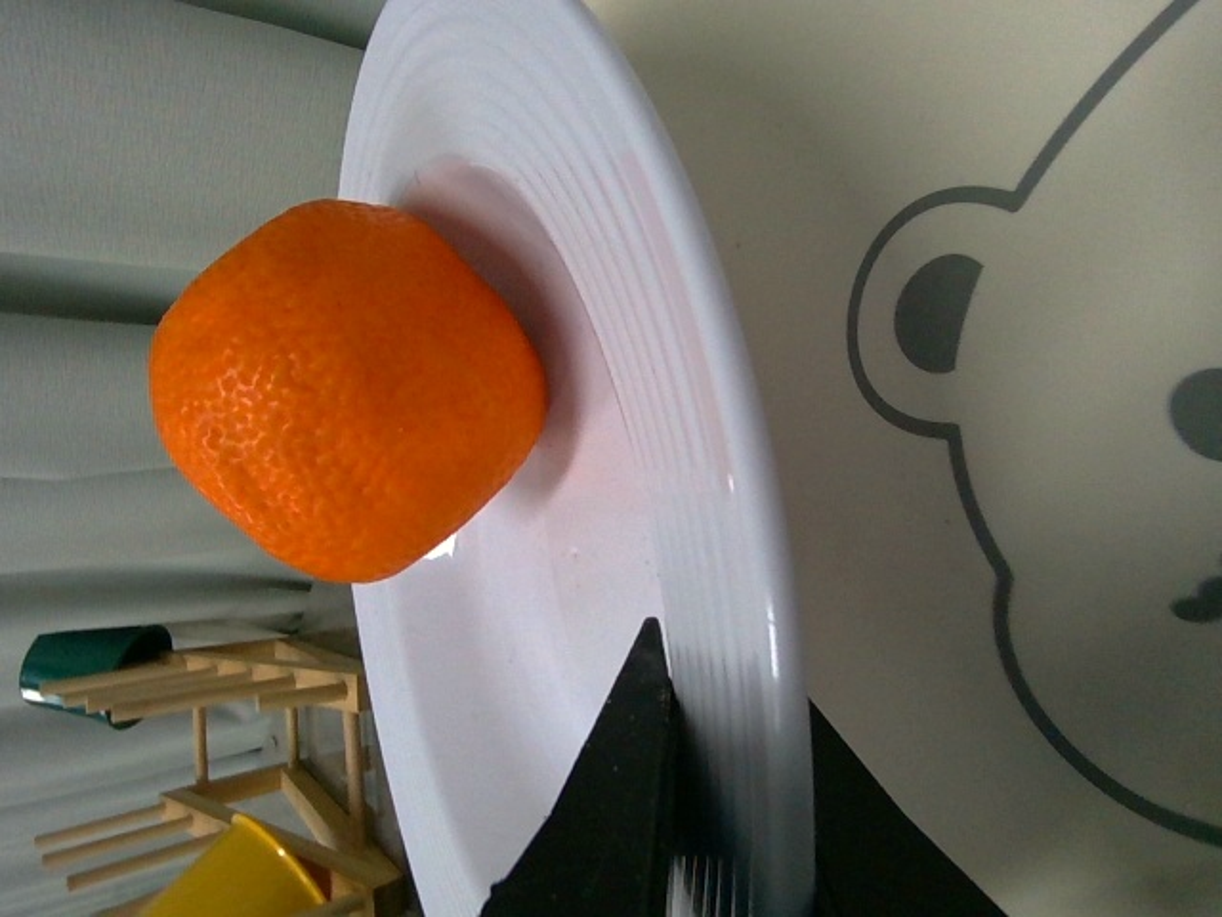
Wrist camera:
the orange est. width	2.5 in
lens-to-orange distance	4.8 in
